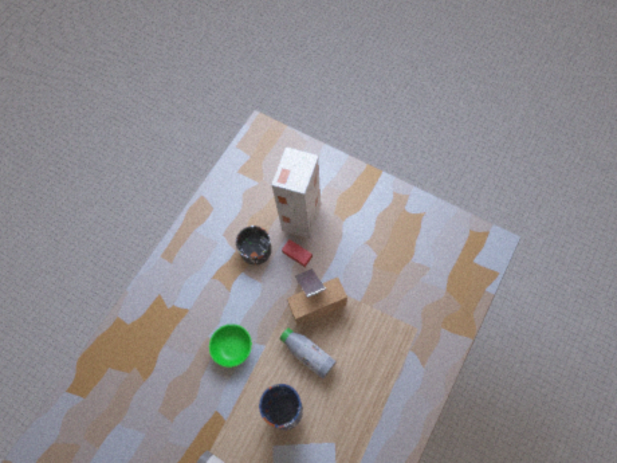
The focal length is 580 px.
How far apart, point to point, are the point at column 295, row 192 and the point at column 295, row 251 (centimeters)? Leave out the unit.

20.5

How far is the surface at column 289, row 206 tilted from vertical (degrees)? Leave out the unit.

0

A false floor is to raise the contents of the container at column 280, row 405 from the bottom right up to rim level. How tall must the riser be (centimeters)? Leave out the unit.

11.6

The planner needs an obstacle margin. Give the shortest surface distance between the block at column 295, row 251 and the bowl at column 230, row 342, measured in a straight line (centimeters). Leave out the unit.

18.1

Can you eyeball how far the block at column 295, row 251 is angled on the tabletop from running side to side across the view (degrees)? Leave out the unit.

35

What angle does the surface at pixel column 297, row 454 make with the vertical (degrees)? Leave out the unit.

90

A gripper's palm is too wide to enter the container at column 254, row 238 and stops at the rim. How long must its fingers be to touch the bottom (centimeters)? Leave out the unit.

4.4

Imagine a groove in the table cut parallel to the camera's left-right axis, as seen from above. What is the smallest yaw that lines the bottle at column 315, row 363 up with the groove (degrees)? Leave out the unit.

39

